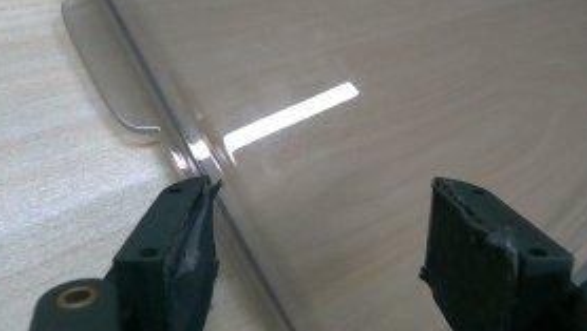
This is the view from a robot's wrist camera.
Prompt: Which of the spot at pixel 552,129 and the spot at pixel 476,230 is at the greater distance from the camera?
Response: spot at pixel 552,129

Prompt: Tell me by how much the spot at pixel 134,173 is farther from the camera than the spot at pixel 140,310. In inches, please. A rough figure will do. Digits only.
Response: 2

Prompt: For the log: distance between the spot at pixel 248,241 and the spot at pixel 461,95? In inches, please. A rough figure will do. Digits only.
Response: 4

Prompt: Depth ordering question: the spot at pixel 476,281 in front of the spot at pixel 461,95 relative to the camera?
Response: yes

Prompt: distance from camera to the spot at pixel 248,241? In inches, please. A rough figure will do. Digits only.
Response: 5

